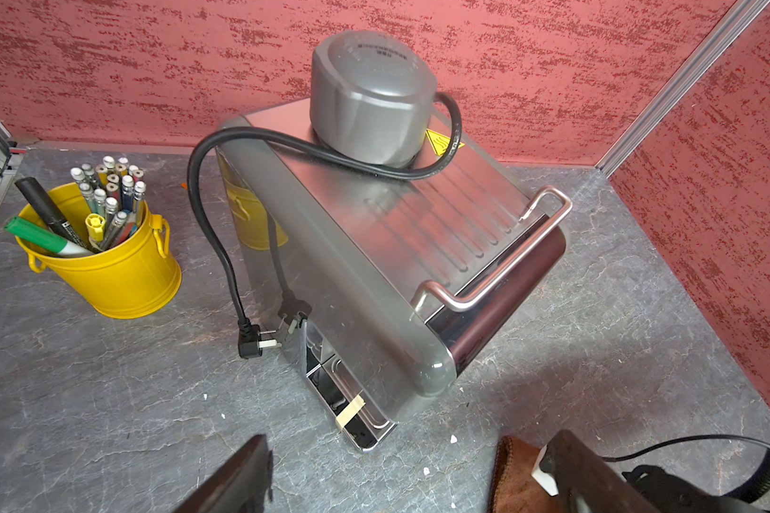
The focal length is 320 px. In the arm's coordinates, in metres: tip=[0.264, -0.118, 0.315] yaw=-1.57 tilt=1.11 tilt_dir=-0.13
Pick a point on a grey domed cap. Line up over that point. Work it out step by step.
Grey domed cap: pixel (368, 98)
Spot straight below the gripper: (336, 494)
Offset right in the picture ≈ -0.027 m (measured parallel to the ground, though from here the point appears right of the landing spot)
Offset up in the picture ≈ 0.151 m
Picture right, in the arm's axes = (cos(yaw), sin(yaw)) = (cos(-1.57), sin(-1.57)) = (0.001, -1.000)
Picture up, in the arm's axes = (-sin(yaw), cos(yaw)) = (1.000, 0.001)
Move = offset right * picture right + offset up * picture up = -0.027 * (0.001, -1.000) + 0.151 * (1.000, 0.001) = (0.151, 0.027) m
New position = tip + move = (0.264, -0.118) + (0.151, 0.027) = (0.415, -0.091) m
Distance to move = sqrt(0.151^2 + 0.027^2) = 0.153 m
Lined up already (within 0.02 m)? 0.153 >= 0.02, so no
